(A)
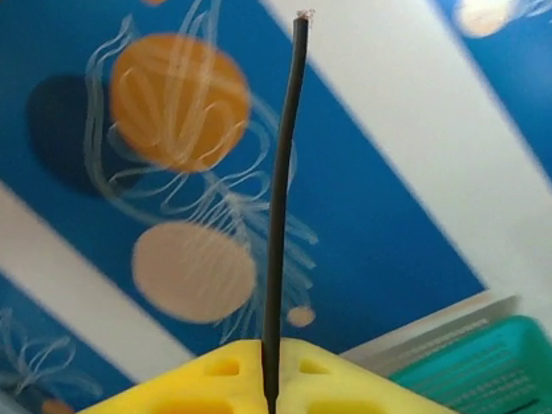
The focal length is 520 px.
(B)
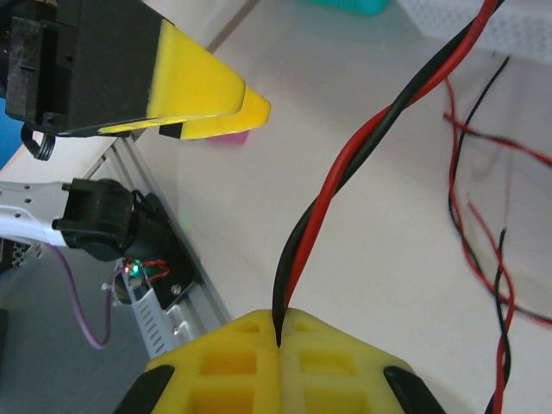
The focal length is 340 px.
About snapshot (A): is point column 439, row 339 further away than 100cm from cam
no
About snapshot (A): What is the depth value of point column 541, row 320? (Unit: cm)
67.3
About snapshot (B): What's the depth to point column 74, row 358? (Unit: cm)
51.1
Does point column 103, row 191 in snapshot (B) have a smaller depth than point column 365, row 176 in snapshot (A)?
yes
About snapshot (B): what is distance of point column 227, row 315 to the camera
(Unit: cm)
40.3
